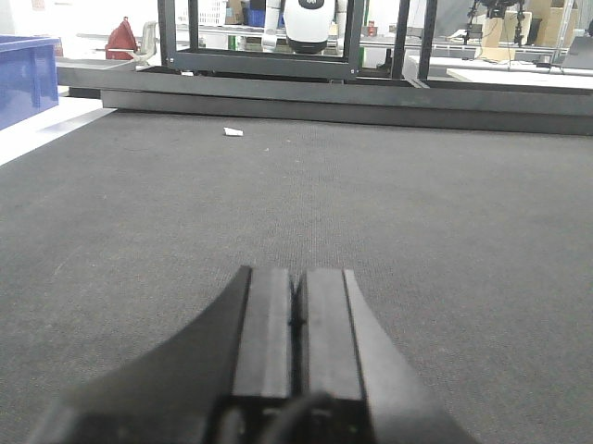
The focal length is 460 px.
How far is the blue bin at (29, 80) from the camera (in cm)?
83.4
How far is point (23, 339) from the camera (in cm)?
30.8
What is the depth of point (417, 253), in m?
0.449
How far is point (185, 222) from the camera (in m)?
0.486
